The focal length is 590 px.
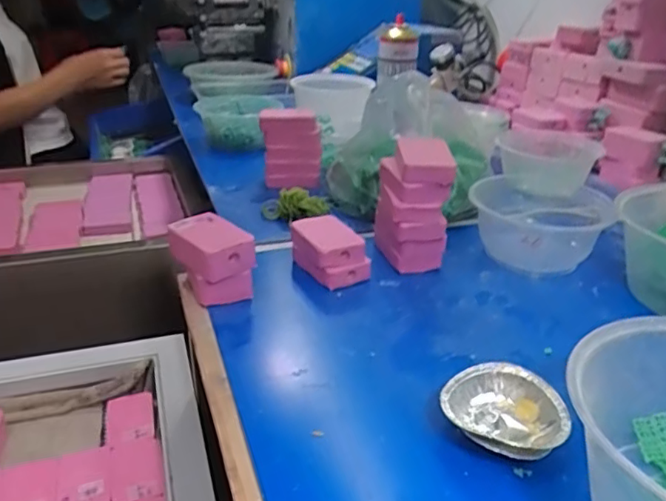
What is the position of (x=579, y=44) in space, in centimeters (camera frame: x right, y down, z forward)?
(38.0, -31.6, 90.8)

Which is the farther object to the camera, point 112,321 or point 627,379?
point 112,321

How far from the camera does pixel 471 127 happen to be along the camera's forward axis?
76.1cm

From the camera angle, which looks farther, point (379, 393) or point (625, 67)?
point (625, 67)

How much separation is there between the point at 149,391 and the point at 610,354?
482 millimetres

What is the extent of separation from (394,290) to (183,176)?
677mm

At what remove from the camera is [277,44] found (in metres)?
1.238

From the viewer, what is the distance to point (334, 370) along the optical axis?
16.44 inches

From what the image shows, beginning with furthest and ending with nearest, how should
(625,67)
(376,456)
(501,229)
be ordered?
(625,67) → (501,229) → (376,456)

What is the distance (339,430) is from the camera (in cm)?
36.2

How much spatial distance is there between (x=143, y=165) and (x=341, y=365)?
780 mm

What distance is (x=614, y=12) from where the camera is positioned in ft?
2.659

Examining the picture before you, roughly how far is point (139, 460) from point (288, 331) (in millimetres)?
223

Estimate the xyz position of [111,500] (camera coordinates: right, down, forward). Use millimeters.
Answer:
(-194, 218, 515)

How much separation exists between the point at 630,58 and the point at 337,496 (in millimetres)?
733

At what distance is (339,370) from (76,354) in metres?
0.383

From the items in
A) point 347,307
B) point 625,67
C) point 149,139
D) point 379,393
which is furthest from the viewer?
point 149,139

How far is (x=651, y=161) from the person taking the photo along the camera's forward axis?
0.755 metres

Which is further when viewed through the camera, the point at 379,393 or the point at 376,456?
the point at 379,393

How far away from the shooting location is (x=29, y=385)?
2.084 ft

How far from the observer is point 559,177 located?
0.738m

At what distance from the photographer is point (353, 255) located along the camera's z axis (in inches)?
20.39

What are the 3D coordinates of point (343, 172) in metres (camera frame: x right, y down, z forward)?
(0.013, -0.091, 0.689)
